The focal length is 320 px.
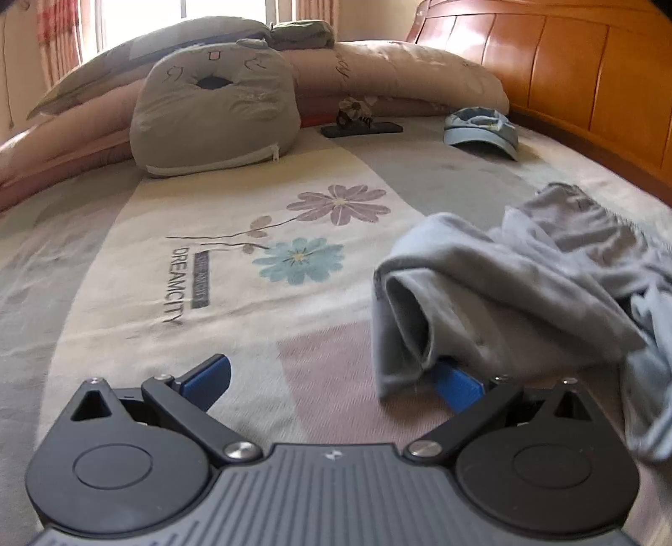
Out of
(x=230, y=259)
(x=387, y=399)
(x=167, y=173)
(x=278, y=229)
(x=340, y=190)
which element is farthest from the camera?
(x=167, y=173)

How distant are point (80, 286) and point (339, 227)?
0.257 metres

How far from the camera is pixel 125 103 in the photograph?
19.88 inches

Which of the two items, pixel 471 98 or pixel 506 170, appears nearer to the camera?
pixel 506 170

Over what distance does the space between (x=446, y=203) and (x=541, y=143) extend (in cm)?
57.8

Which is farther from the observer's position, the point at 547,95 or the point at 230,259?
the point at 547,95

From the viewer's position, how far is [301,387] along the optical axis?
0.519 feet

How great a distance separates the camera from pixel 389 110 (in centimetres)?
72.7

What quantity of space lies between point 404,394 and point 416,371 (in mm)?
14

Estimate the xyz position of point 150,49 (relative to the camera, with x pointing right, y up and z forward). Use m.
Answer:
(-0.441, 0.541, 0.511)

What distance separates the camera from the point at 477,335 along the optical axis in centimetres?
13.9

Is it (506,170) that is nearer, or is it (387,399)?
(387,399)

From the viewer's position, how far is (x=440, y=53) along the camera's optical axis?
2.439 feet

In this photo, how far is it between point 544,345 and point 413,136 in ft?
1.729

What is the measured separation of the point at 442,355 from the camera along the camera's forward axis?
0.133 meters

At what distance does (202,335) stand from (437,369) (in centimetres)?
14.1

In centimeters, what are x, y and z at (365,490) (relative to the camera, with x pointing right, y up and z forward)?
(0.5, -3.8, 4.6)

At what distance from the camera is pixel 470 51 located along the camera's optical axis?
0.964m

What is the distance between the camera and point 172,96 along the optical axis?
1.426 feet

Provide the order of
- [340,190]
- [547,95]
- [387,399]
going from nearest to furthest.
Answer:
[387,399], [340,190], [547,95]

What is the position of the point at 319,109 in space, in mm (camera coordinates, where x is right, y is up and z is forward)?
(-37, 368, 643)

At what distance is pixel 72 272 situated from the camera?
0.240m

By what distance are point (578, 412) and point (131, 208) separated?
0.462m
